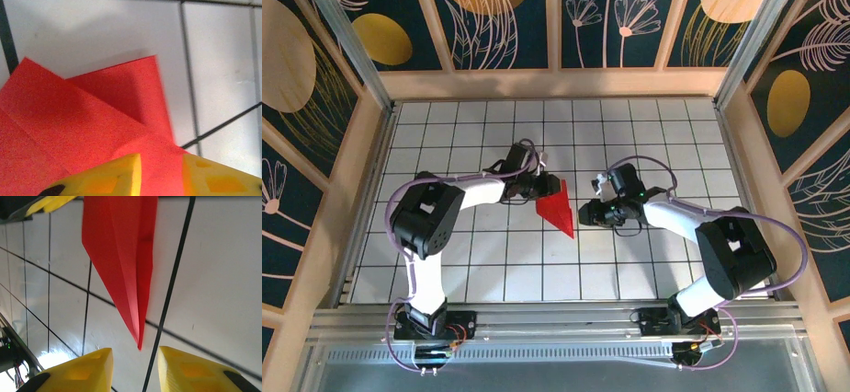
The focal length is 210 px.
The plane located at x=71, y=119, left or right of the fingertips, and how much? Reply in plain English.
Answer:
It comes to 4.1 cm to the left.
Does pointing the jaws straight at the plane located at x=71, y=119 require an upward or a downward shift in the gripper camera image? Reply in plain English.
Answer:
Shift up.
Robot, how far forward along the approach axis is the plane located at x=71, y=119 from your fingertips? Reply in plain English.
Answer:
It's 0.8 cm.
